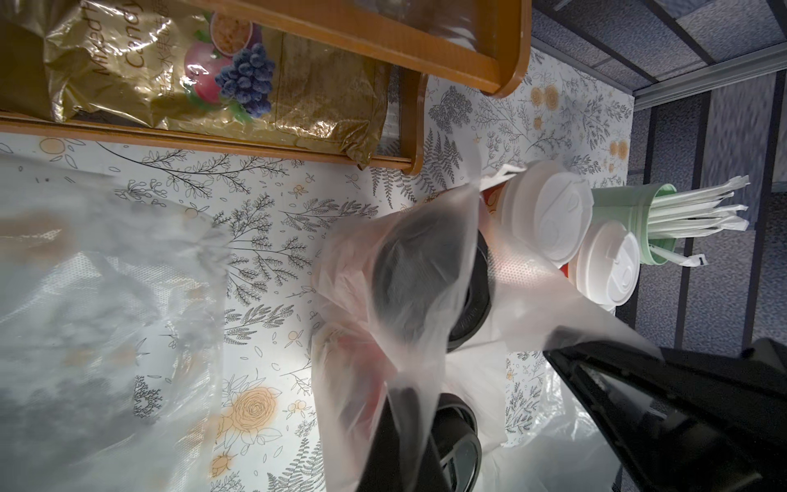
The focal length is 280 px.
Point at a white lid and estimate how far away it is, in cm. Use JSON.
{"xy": [547, 197], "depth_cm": 20.6}
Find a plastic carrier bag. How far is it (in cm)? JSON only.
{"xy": [113, 269], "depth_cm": 22.7}
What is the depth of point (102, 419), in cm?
23.1
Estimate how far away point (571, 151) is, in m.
0.513
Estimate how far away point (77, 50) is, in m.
0.175
